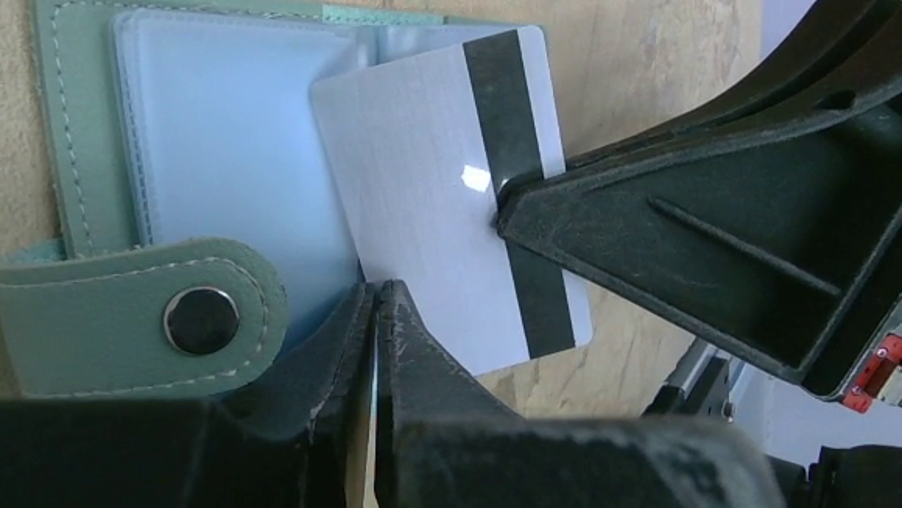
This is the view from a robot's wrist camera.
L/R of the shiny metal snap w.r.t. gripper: left
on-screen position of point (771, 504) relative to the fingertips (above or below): below
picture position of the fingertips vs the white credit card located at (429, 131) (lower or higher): lower
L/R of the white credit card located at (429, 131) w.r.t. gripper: right
